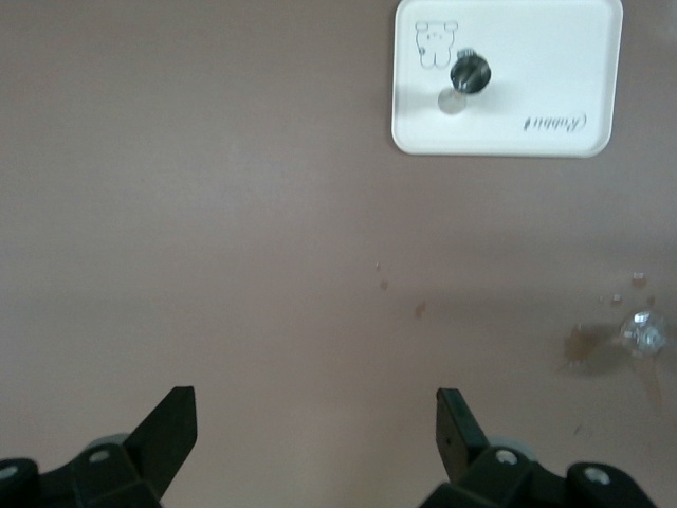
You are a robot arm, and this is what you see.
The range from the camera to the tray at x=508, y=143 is 591 mm.
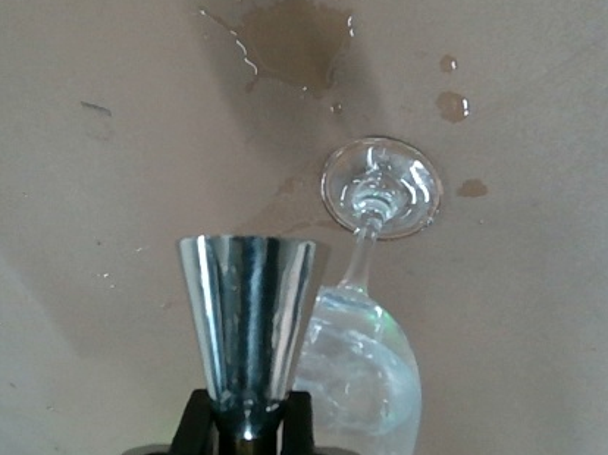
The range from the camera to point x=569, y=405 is 399 mm.
